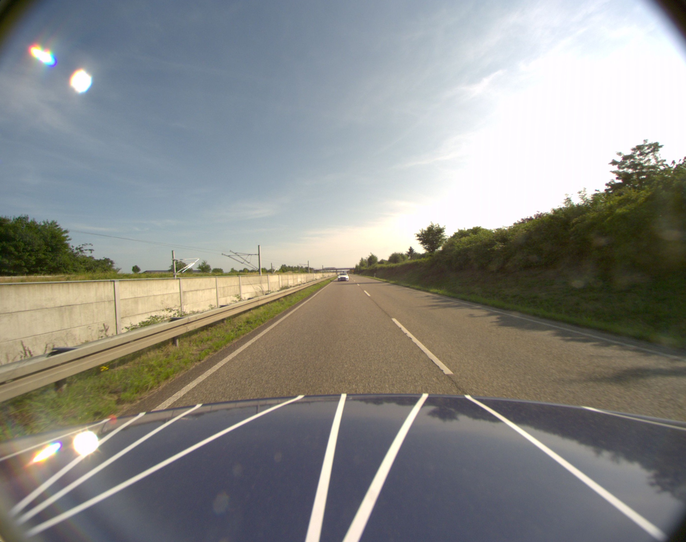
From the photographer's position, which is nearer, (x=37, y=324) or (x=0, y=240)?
(x=37, y=324)

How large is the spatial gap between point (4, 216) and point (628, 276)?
2781 inches

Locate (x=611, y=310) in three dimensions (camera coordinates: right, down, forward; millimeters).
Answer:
(8223, 1113, 7408)

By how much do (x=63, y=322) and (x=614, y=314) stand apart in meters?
20.4

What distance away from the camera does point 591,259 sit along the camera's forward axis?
33.0ft

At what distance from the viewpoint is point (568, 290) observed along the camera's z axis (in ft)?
31.7

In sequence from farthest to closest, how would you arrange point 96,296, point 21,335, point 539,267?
point 539,267 → point 96,296 → point 21,335

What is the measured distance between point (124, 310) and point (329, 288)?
1530 cm

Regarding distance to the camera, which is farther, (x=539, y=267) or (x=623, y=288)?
(x=539, y=267)

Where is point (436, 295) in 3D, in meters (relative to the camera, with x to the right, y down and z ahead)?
(5.13, 1.22, 13.36)

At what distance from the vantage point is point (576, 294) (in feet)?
30.1

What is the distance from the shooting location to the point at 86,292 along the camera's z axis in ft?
37.4

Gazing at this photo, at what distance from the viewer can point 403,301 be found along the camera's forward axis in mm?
11723

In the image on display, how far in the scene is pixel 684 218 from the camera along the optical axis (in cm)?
755

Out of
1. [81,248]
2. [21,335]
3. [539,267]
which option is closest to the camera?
[21,335]

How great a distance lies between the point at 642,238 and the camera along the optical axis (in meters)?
8.31

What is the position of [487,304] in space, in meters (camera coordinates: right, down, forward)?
(5.76, 1.24, 9.72)

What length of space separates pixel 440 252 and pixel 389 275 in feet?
63.9

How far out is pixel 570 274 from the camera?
37.0ft

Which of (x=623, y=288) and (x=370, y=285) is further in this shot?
(x=370, y=285)

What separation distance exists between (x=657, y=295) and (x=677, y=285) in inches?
27.1

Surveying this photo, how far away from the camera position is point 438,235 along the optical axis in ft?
114

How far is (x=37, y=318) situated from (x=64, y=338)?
4.42ft
